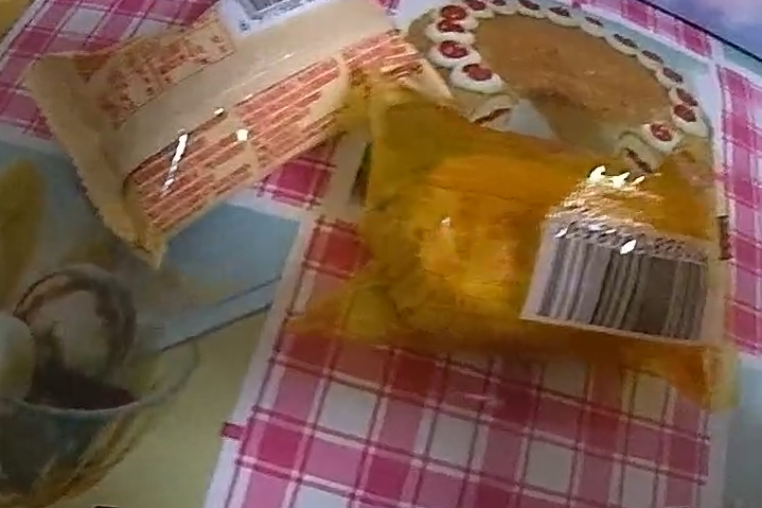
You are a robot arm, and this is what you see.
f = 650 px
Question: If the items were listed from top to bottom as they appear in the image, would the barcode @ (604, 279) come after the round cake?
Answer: Yes.

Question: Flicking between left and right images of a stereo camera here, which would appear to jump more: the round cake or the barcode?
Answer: The barcode.

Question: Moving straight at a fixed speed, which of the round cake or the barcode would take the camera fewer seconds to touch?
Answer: The barcode.

